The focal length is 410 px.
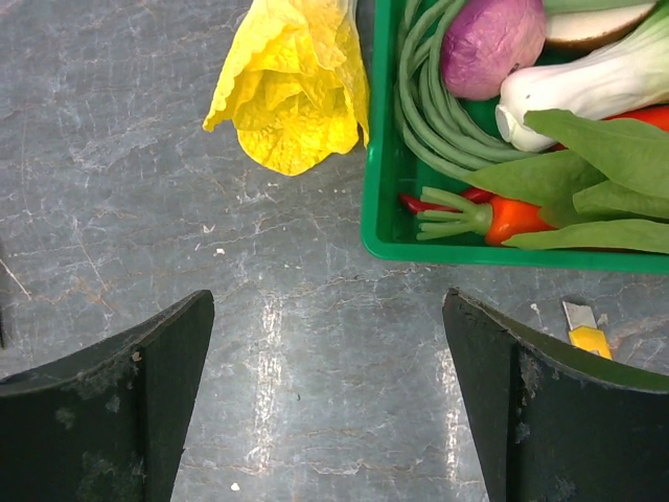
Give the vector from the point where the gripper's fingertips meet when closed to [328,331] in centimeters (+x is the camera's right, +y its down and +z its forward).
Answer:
(-0.1, 4.8, 19.4)

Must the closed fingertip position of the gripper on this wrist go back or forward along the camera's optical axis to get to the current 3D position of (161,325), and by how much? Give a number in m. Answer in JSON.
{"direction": "back", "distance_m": 0.041}

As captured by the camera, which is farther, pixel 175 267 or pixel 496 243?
pixel 175 267

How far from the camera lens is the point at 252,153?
0.359m

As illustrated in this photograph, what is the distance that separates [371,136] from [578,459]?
0.247 metres

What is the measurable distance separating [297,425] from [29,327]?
0.945 feet

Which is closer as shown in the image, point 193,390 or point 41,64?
point 193,390

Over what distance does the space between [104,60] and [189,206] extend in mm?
189

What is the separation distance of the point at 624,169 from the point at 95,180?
436 mm

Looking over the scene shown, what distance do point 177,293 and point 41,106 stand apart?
0.259 metres

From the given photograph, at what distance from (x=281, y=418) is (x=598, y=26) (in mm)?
374

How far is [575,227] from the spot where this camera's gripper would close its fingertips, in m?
0.166

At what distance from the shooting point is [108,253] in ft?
1.289

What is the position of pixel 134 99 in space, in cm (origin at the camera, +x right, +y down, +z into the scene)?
(-19.8, -15.1, 40.4)

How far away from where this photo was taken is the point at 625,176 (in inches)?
8.50

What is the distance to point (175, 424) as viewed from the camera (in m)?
0.114

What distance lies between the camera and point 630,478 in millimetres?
63

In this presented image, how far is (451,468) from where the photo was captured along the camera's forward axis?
0.314 m

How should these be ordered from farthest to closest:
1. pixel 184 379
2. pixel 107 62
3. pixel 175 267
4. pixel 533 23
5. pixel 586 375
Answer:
pixel 107 62 → pixel 175 267 → pixel 533 23 → pixel 184 379 → pixel 586 375

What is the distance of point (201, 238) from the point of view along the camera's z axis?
1.228 ft

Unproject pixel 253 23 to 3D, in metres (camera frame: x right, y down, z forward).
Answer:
(-0.055, -0.160, 0.284)

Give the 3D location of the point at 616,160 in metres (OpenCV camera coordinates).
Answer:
(0.152, -0.049, 0.216)

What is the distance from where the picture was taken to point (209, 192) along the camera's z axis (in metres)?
0.377

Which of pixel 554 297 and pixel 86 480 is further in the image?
pixel 554 297

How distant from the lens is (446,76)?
11.23 inches

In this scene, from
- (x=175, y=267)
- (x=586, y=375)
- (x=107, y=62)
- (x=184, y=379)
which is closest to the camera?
(x=586, y=375)

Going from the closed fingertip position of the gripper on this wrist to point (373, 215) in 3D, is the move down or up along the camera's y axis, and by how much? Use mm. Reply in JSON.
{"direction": "up", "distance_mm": 43}
